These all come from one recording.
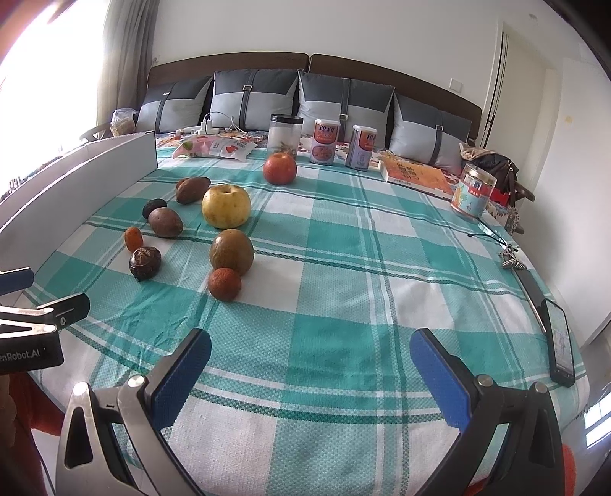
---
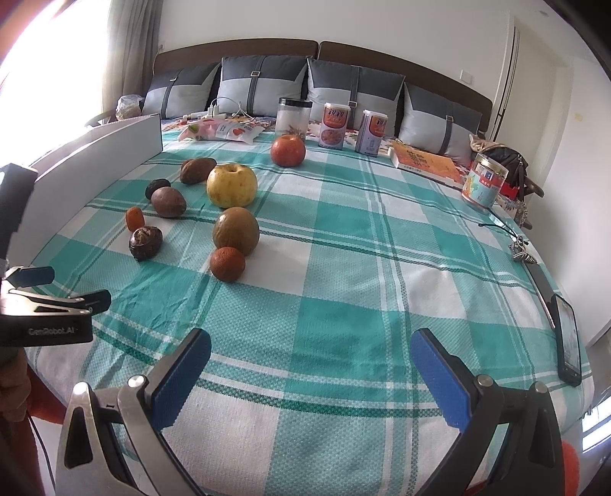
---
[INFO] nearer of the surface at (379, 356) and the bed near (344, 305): The surface at (379, 356).
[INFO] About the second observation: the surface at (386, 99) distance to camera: 1067 mm.
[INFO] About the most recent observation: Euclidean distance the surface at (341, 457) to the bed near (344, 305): 128 mm.
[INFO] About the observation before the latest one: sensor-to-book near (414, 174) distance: 575 mm.
